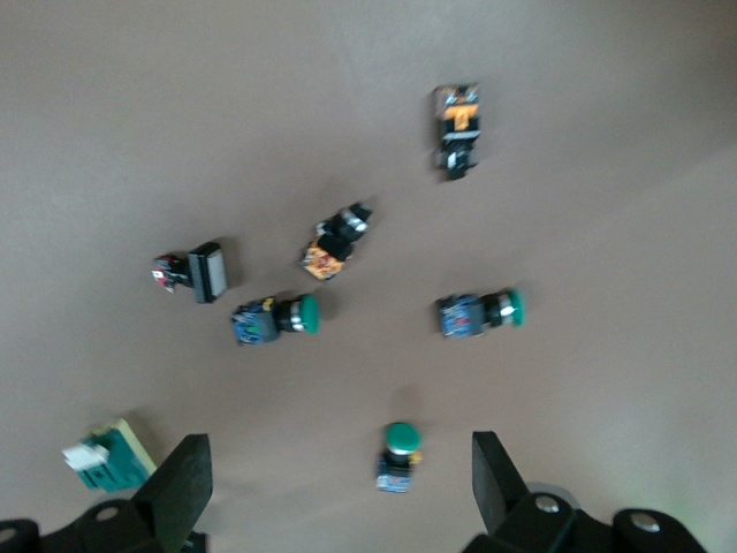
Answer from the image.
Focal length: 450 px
Query: I need the distance between the fingertips and the green-capped push buttons seen at [478, 311]. Tell me briefly.
Result: Something like 28.5 cm.
